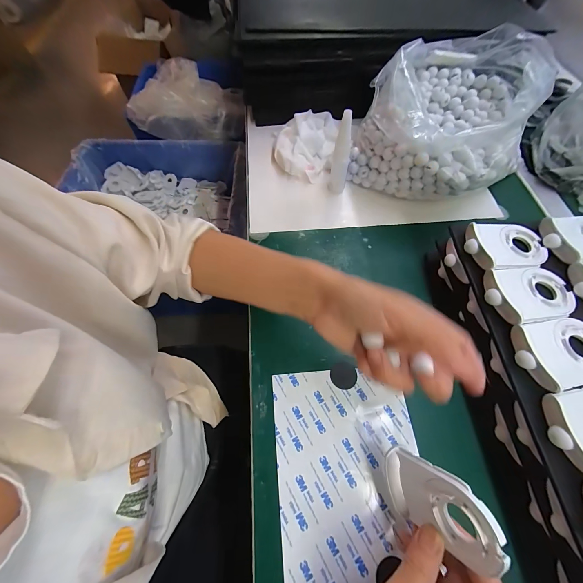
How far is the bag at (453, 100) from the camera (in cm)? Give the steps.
Opposite edges: (370, 84), (554, 84)
Real size ≈ 26.6 cm
Size in pixels = 554 − 370 = 184 px
Focal length ≈ 260 px
Depth = focal length × real size / size in pixels = 260 × 26.6 / 184 = 37.6 cm
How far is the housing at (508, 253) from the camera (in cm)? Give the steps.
Opposite edges: (464, 247), (548, 251)
Real size ≈ 9.2 cm
Size in pixels = √((548 − 464)² + (251 − 247)²) = 84 px
Depth = focal length × real size / size in pixels = 260 × 9.2 / 84 = 28.5 cm
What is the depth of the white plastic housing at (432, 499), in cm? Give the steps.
Opposite edges: (384, 473), (506, 544)
Real size ≈ 10.1 cm
Size in pixels = √((506 − 384)² + (544 − 473)²) = 141 px
Depth = focal length × real size / size in pixels = 260 × 10.1 / 141 = 18.6 cm
